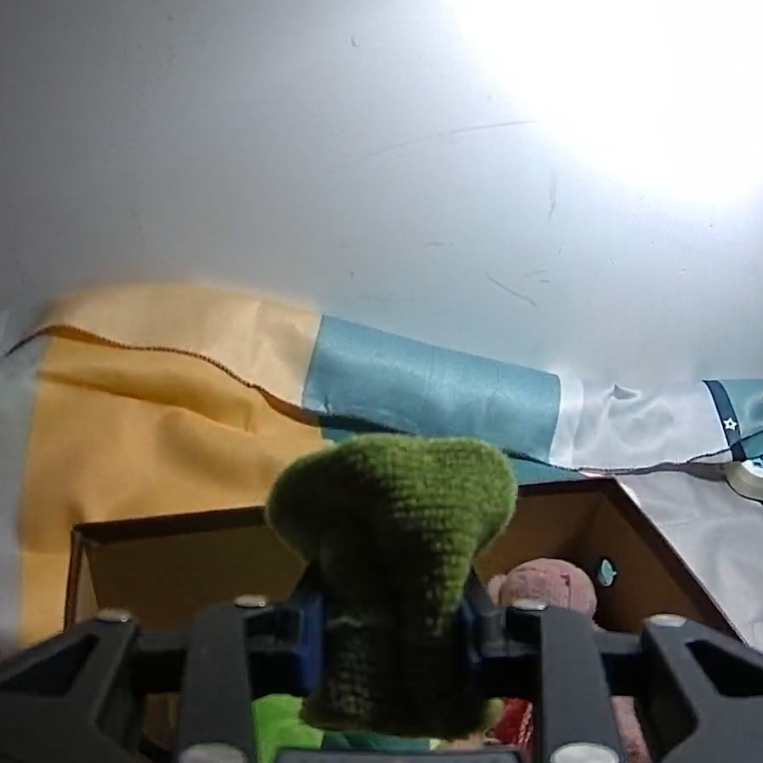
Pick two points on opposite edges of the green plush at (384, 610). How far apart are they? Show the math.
Actual span ≈ 5.9 cm
Opposite edges: (378, 732), (395, 435)
Span in the image = √((395 − 378)² + (732 − 435)²) = 297 px
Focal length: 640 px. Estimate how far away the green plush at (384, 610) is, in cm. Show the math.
Distance = focal length × actual span / span in the image = 640 × 5.9 / 297 = 12.7 cm
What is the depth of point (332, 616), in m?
0.120
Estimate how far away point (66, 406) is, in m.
0.396
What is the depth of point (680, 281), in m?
0.590
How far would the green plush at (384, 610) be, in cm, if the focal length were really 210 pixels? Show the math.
Distance = focal length × actual span / span in the image = 210 × 5.9 / 297 = 4.2 cm
